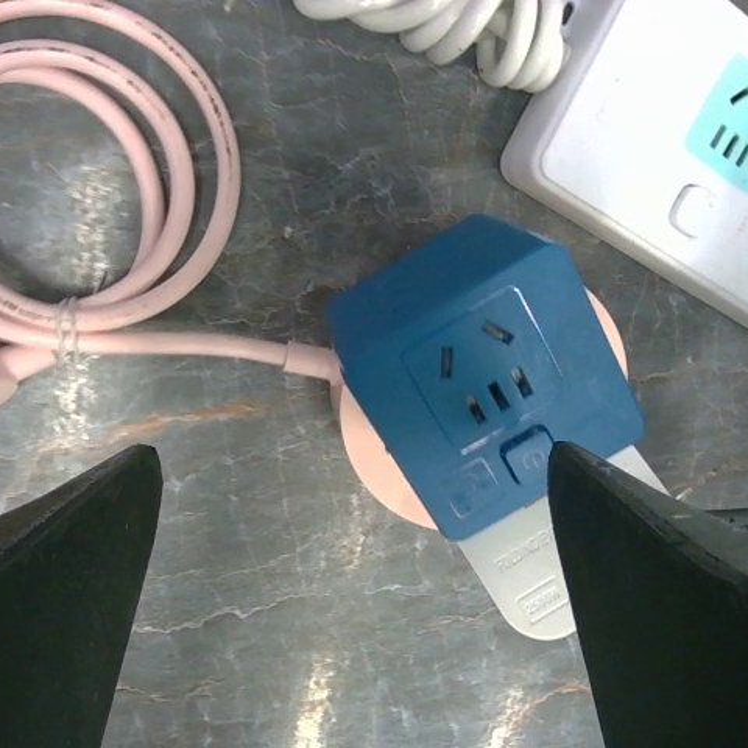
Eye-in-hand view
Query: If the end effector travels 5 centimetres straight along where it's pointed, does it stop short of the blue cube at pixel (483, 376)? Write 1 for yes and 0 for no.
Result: 0
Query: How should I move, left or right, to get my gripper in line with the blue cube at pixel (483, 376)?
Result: right
